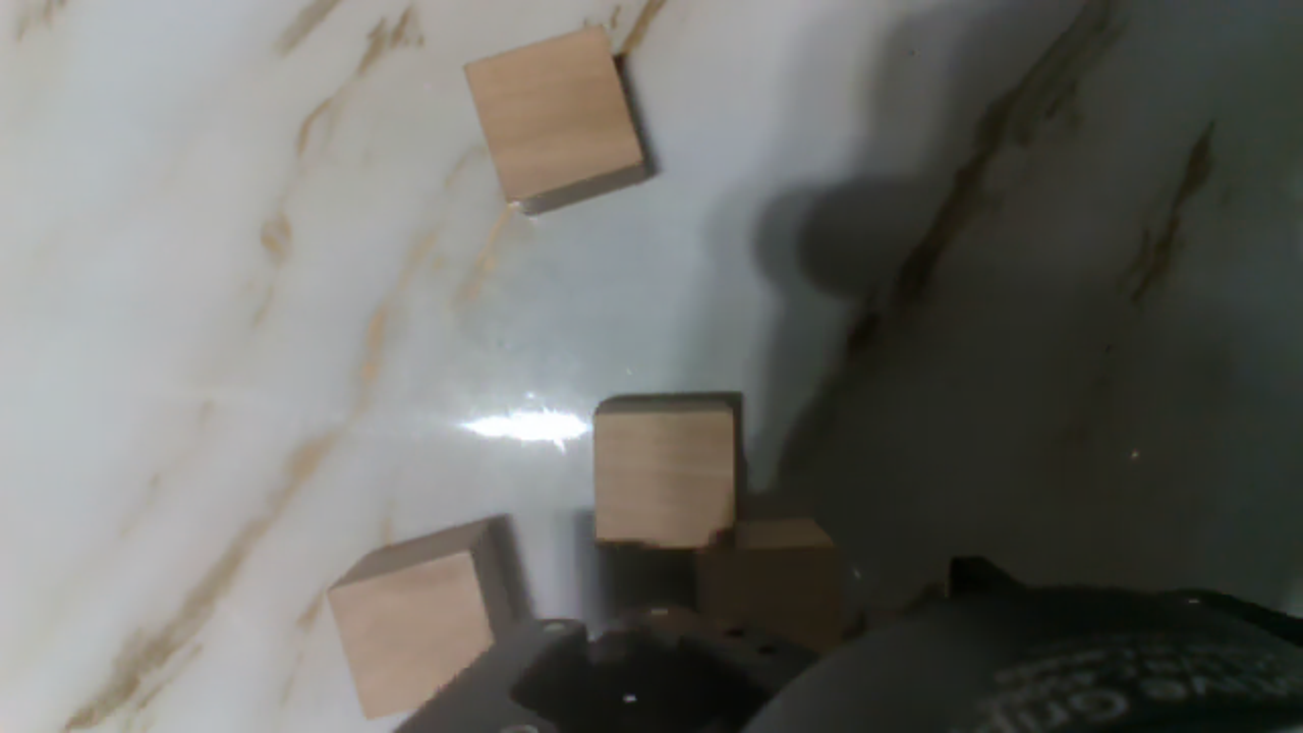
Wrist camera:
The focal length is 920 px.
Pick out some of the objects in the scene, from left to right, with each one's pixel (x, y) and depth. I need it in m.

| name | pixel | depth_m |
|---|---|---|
| wooden cube | [412, 615] | 0.192 |
| wooden cube | [558, 129] | 0.189 |
| wooden cube | [666, 473] | 0.195 |

